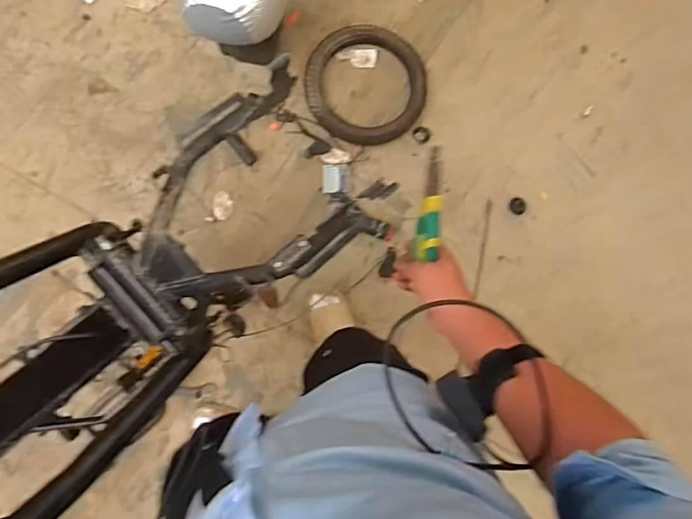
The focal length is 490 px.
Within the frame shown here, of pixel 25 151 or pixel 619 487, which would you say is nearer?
pixel 619 487

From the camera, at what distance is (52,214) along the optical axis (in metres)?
1.41

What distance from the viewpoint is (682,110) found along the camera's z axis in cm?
151.8

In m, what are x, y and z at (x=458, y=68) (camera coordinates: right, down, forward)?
(0.361, -0.613, 1.513)

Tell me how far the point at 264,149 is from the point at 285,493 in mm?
1217

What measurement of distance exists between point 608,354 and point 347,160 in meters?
1.00

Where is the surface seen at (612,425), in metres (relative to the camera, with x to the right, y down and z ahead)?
(0.237, 0.144, 0.451)

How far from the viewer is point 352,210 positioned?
144.9 cm

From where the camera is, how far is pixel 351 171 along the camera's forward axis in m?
1.46

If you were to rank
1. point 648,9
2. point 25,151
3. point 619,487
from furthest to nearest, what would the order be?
point 648,9 → point 25,151 → point 619,487

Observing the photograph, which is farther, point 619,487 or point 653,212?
point 653,212

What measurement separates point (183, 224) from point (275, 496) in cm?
115.2

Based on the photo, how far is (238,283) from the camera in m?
0.61

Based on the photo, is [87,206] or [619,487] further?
[87,206]

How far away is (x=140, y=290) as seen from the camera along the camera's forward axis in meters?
0.59

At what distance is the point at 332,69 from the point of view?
4.897 ft

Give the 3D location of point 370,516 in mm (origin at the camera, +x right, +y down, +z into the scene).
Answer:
(16, 166, 342)

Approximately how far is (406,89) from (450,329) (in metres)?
1.05

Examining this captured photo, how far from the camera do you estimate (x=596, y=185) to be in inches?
59.87

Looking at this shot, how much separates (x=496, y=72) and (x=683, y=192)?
688mm

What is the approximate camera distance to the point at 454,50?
4.952 feet

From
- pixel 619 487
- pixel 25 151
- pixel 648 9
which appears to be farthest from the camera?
pixel 648 9

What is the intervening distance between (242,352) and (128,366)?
0.30 m
